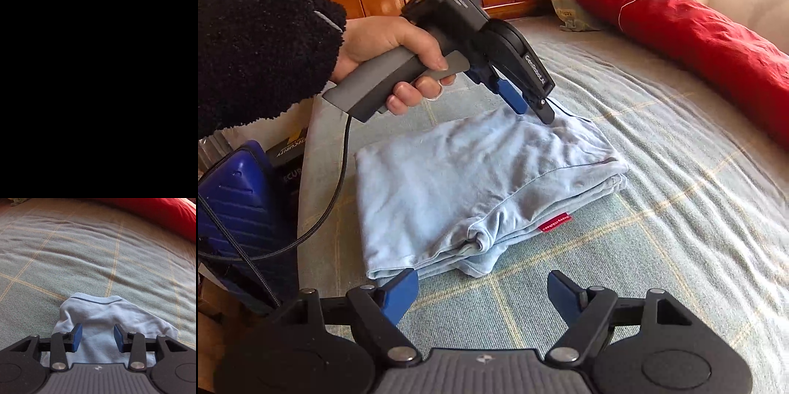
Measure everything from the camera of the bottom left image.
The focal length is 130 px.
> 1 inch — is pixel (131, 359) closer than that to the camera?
No
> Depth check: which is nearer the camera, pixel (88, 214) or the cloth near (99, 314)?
The cloth near (99, 314)
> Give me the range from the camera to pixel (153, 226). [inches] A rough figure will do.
17 inches
